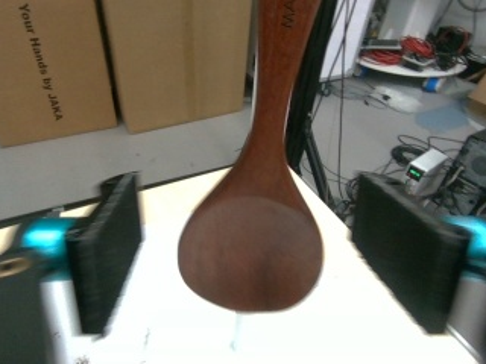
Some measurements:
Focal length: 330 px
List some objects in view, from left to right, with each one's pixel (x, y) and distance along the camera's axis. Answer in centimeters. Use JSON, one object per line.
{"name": "brown cardboard box", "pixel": [173, 62], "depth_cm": 171.0}
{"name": "brown wooden spatula", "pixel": [254, 243], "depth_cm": 13.7}
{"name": "black tripod stand", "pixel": [299, 140], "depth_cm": 132.4}
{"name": "black electronic device", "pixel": [369, 44], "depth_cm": 240.1}
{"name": "red cable", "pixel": [378, 56], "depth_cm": 238.3}
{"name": "red cable", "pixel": [409, 44], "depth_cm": 227.0}
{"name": "black electronic device", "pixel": [413, 62], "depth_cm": 225.6}
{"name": "white power adapter", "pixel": [419, 175], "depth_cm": 141.6}
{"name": "white round table", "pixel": [429, 73], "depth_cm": 223.7}

